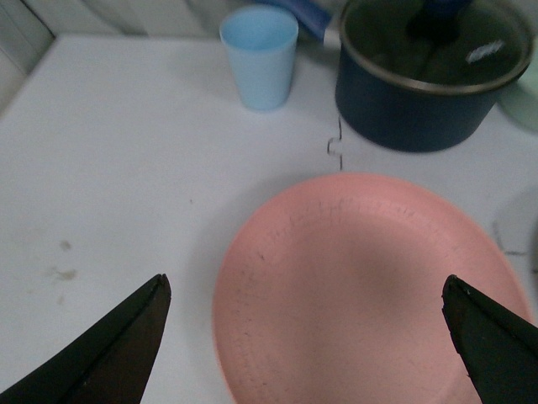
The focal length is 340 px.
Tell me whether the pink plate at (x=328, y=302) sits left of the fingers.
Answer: no
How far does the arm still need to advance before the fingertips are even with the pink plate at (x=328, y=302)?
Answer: 11.7 centimetres
